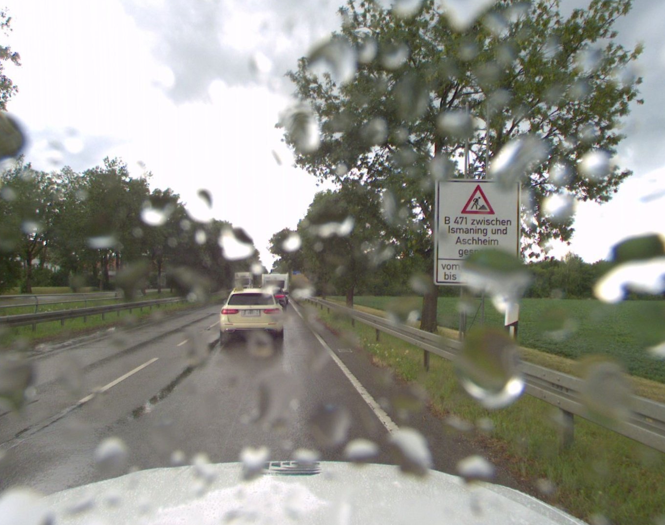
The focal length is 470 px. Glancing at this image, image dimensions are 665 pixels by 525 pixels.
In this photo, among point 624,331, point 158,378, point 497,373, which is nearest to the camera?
point 497,373

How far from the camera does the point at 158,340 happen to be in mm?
12719

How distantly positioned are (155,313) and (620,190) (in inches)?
841

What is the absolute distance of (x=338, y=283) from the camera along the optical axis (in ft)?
114

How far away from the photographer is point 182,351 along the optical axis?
34.2ft

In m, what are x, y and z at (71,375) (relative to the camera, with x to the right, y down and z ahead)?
(-4.49, 1.91, 7.50)

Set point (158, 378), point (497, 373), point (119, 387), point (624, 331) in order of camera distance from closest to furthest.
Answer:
point (497, 373), point (119, 387), point (158, 378), point (624, 331)

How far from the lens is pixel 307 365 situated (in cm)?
900

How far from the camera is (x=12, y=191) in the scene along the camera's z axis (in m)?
33.6

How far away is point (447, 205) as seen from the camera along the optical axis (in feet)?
38.3

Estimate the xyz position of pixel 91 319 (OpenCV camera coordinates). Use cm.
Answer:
(-1037, 238, 1898)

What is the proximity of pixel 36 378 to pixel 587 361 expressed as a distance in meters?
18.5

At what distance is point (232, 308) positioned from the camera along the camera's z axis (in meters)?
12.5

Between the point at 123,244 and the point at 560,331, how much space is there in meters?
36.6

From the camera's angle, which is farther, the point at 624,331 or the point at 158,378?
the point at 624,331

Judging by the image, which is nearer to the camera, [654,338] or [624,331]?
[654,338]

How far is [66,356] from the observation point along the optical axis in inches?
381

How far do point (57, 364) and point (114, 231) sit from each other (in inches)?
1370

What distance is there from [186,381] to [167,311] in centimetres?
2146

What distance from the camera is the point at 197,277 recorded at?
210 feet

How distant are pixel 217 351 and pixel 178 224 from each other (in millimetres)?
47716

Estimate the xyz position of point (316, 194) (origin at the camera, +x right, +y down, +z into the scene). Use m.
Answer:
(-1.68, -5.63, 40.47)
